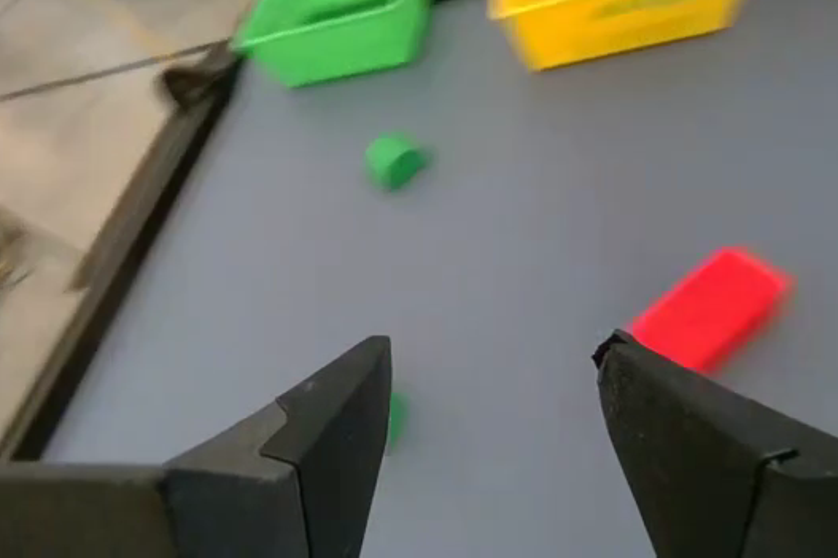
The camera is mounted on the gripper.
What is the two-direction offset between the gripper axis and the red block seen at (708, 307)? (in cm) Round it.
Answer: 10 centimeters right and 3 centimeters down.
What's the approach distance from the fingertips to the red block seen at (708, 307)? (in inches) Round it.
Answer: ~4 inches.
